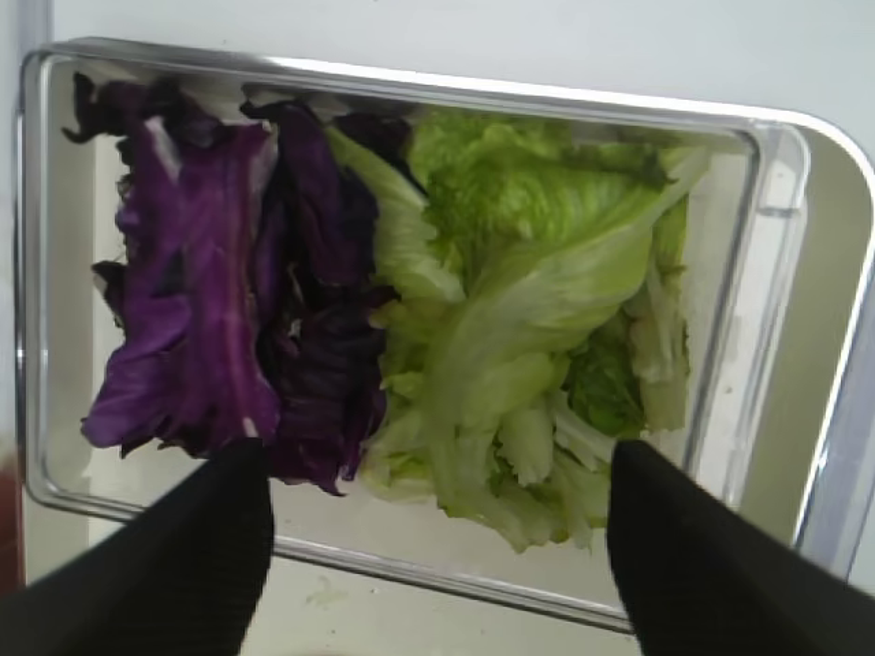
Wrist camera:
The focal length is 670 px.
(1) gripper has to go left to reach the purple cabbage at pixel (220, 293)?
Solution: Yes.
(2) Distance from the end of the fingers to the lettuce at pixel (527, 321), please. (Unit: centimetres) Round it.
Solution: 6 cm, roughly.
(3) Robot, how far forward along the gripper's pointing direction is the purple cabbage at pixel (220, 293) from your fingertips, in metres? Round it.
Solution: 0.08 m in the pointing direction.
